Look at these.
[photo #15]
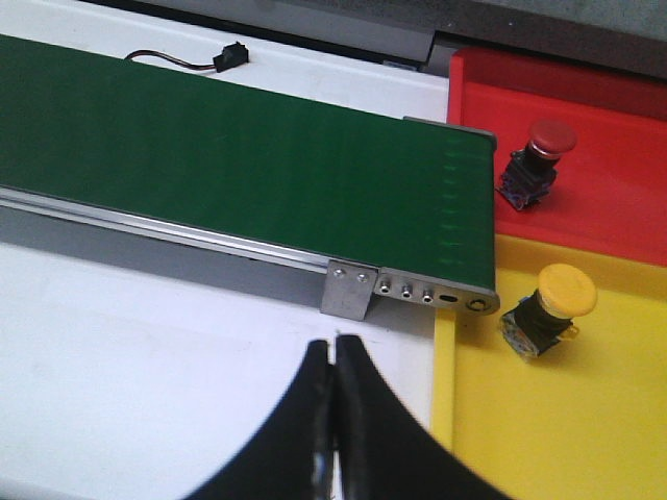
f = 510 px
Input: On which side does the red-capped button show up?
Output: right
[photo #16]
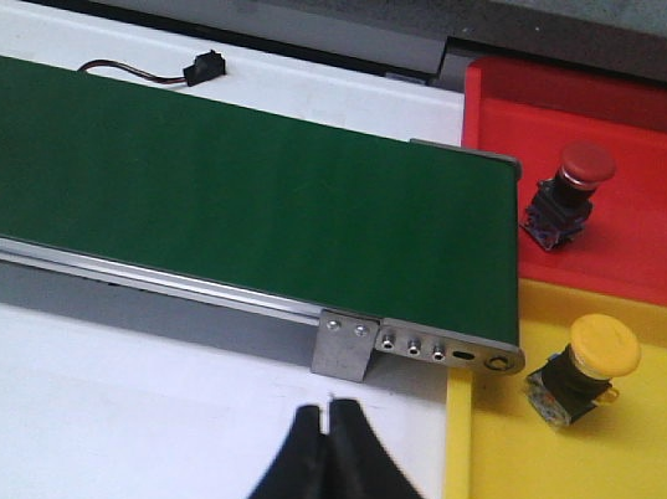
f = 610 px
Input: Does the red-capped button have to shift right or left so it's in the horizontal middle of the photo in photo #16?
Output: left
